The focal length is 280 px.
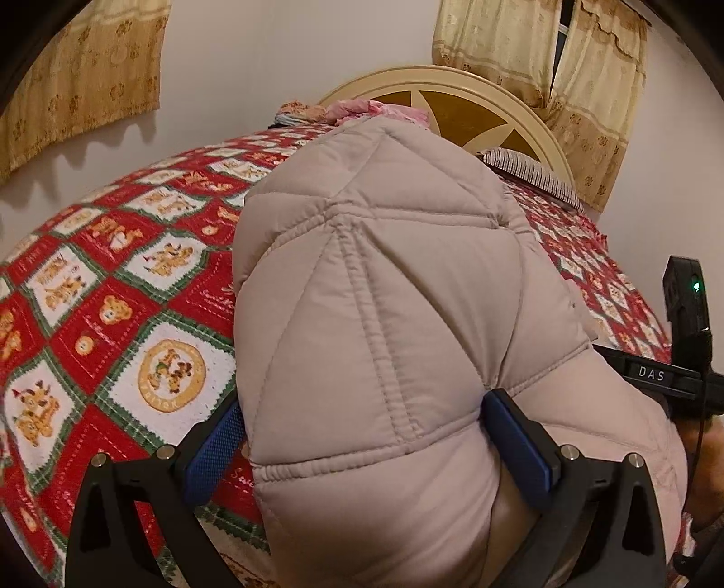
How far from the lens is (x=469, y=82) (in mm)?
1150

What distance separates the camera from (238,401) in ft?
0.33

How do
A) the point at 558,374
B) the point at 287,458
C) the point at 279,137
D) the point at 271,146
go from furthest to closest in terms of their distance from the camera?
the point at 279,137 > the point at 271,146 > the point at 558,374 > the point at 287,458

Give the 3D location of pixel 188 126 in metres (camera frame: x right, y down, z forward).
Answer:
(-1.041, -1.085, 1.111)

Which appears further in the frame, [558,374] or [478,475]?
[558,374]

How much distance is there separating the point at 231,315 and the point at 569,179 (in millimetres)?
1986

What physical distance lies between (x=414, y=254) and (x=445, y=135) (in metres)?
1.74

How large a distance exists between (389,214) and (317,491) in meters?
0.11

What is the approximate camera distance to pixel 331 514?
0.227 feet

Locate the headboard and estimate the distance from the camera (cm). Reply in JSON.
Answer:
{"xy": [457, 109], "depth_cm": 127.8}

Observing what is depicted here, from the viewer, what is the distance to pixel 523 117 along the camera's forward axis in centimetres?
117.9

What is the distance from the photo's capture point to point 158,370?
13.6 cm

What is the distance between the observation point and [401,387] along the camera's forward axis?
90mm

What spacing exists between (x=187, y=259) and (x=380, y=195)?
0.661 feet

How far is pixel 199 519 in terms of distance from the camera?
8.8 centimetres

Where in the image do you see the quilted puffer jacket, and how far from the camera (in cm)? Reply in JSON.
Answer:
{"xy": [385, 290], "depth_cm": 9.9}

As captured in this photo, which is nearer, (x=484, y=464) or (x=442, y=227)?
(x=484, y=464)

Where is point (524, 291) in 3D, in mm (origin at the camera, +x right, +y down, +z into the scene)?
(78, -10, 122)

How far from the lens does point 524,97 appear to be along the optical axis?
3.676 ft
